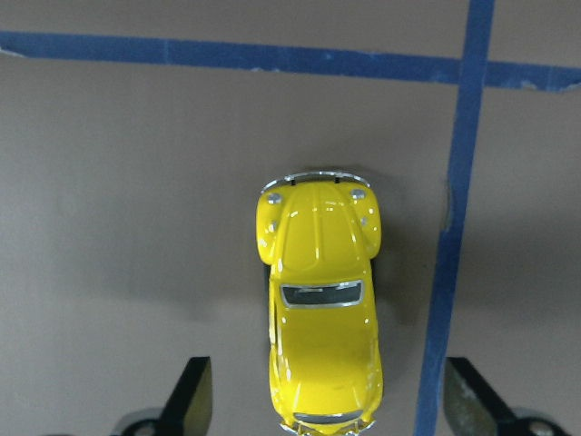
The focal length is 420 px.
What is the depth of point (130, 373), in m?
0.193
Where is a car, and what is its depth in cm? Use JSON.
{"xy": [318, 217], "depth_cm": 15.3}
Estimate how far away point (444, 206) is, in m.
0.179
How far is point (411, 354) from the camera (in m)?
0.191
